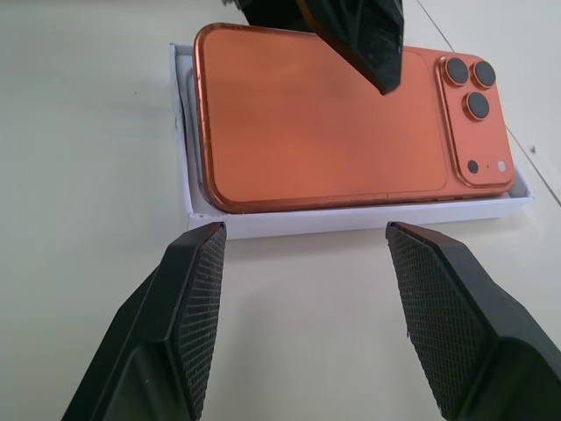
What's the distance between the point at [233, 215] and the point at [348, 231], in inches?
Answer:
2.3 inches
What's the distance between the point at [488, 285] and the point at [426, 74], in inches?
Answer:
5.5 inches
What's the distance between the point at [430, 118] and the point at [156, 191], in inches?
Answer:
5.2 inches
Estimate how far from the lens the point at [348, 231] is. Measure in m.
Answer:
0.157 meters
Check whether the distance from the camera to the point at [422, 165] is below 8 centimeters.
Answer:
no
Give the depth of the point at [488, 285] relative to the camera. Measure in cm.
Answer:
6.5 centimeters
